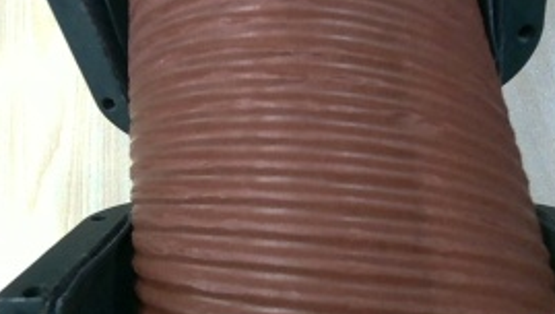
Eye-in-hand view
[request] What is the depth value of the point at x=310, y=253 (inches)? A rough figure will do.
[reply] The depth is 2 in.
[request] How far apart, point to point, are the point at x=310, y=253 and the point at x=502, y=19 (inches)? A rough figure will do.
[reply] ~2 in
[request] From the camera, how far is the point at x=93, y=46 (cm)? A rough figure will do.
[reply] About 10 cm.
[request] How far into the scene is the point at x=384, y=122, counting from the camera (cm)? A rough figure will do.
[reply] It's roughly 6 cm from the lens.
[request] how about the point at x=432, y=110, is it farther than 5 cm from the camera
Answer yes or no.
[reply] yes
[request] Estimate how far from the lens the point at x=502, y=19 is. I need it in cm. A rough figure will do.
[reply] Estimated at 8 cm.
